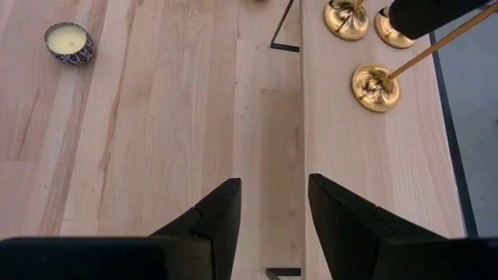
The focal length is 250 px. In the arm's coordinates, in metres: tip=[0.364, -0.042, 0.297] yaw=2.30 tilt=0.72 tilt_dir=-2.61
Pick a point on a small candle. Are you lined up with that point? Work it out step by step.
Small candle: pixel (68, 40)
Going straight down, the gripper lands at: (225, 218)
Offset right in the picture: about -0.260 m
Offset up in the picture: about 0.263 m
Picture right, in the arm's axes = (cos(yaw), sin(yaw)) = (cos(2.30), sin(2.30)) = (-0.666, 0.746)
Picture up, in the arm's axes = (-sin(yaw), cos(yaw)) = (-0.746, -0.666)
Move = offset right * picture right + offset up * picture up = -0.260 * (-0.666, 0.746) + 0.263 * (-0.746, -0.666) = (-0.023, -0.369) m
New position = tip + move = (0.364, -0.042) + (-0.023, -0.369) = (0.341, -0.411) m
Length of the move = sqrt((-0.023)^2 + (-0.369)^2) = 0.370 m
Lined up (within 0.02 m)? 0.370 >= 0.02, so no
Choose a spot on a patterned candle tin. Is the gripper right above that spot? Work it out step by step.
Patterned candle tin: pixel (78, 58)
Going straight down, the gripper lands at: (225, 218)
Offset right in the picture: about -0.243 m
Offset up in the picture: about 0.237 m
Picture right, in the arm's axes = (cos(yaw), sin(yaw)) = (cos(2.30), sin(2.30)) = (-0.666, 0.746)
Picture up, in the arm's axes = (-sin(yaw), cos(yaw)) = (-0.746, -0.666)
Move = offset right * picture right + offset up * picture up = -0.243 * (-0.666, 0.746) + 0.237 * (-0.746, -0.666) = (-0.015, -0.339) m
New position = tip + move = (0.364, -0.042) + (-0.015, -0.339) = (0.349, -0.381) m
Length of the move = sqrt((-0.015)^2 + (-0.339)^2) = 0.339 m
Lined up (within 0.02 m)? 0.339 >= 0.02, so no
